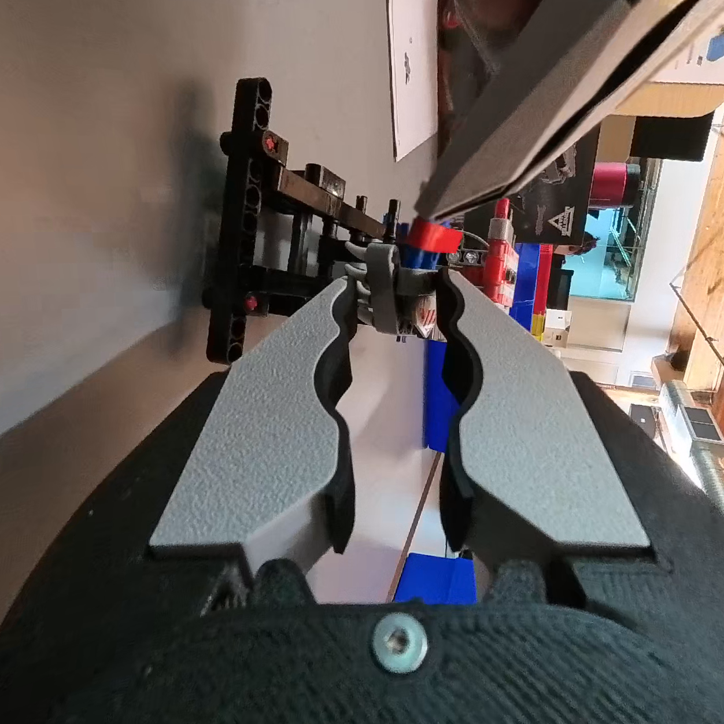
depth of point (377, 561)
(in centimetres) Tell me briefly.
Answer:
In camera coordinates, point (377, 561) has a depth of 40.8 cm.
Say the depth of point (66, 387). (in centimetres) Tell me briefly.
Answer:
The distance between the lens and point (66, 387) is 11.6 cm.
How far is point (377, 346) from where the picture was taken? (in centimetres) Tell me briefly.
Answer:
The camera sees point (377, 346) at a depth of 32.9 cm.
Has point (624, 543) got more than 10 cm of space between it and the camera?
Answer:
No.
What distance is point (218, 389) from the camera at? (in centimetres) Tell me briefly.
Answer:
From where the picture was taken, point (218, 389) is about 9.1 cm away.
What's the difference between how far point (164, 329) is and how far point (1, 381) is from the camera? (in centimetres) Tell me briefly.
Answer:
Relative to point (1, 381), point (164, 329) is further back by 3.9 cm.
From point (218, 389), how far is point (624, 543)? (in centimetres) Tell me briefly.
Answer:
The actual distance between point (218, 389) and point (624, 543) is close to 7.1 cm.
